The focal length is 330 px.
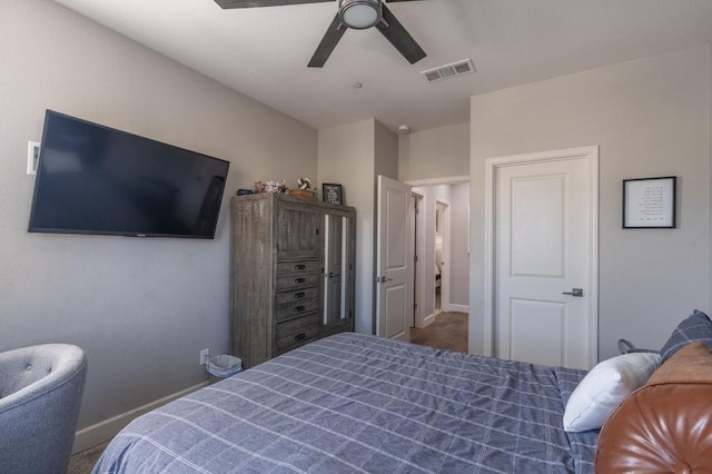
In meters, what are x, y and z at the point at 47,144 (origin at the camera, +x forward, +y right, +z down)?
(1.74, -1.64, -0.49)

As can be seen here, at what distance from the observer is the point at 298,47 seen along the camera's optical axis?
235 cm

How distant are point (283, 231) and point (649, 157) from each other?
2875 mm

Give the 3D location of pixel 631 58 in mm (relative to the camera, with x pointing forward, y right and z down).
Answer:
(2471, 2077, -1347)

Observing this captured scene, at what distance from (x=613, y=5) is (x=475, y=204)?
163 cm

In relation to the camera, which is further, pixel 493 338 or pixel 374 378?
pixel 493 338

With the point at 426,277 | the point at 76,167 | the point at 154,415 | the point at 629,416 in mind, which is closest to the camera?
the point at 629,416

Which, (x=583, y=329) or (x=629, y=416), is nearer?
(x=629, y=416)

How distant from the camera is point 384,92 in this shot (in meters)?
3.06

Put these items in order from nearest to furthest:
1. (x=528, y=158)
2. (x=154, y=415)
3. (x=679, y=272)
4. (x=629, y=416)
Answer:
(x=629, y=416) → (x=154, y=415) → (x=679, y=272) → (x=528, y=158)

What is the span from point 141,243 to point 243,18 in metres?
1.67

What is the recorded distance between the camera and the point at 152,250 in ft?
7.95

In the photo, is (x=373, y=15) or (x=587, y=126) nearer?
(x=373, y=15)

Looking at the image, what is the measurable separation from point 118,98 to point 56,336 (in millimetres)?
1569

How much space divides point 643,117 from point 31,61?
4051mm

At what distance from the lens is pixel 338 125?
3934 millimetres

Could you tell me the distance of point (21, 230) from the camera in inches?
72.1

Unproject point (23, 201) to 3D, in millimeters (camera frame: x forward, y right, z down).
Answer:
(1841, -1867, -197)

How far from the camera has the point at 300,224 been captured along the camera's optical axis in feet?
9.73

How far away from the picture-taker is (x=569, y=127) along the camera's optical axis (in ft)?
8.95

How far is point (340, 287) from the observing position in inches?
140

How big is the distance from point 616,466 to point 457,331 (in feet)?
14.4

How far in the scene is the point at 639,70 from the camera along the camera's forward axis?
2486 millimetres
